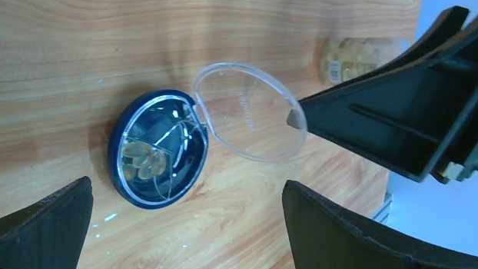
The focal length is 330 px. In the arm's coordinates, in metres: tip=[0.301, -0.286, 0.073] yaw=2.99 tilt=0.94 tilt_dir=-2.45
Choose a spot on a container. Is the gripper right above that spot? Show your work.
Container: pixel (240, 103)
Spot straight below the gripper: (125, 162)
Offset right in the picture ≈ 0.118 m
Offset up in the picture ≈ 0.024 m
Picture right, in the arm's axes = (cos(yaw), sin(yaw)) = (cos(2.99), sin(2.99)) = (-0.989, 0.151)
Picture up, in the arm's axes = (-sin(yaw), cos(yaw)) = (-0.151, -0.989)
Move = offset right × picture right + offset up × picture up = 0.118 × (-0.989, 0.151) + 0.024 × (-0.151, -0.989) = (-0.120, -0.006) m
Goal = tip + move = (0.301, -0.286) + (-0.120, -0.006) = (0.181, -0.292) m
Length of the move = √((-0.120)² + (-0.006)²) = 0.120 m
Lined up (within 0.02 m)? 0.120 ≥ 0.02, so no
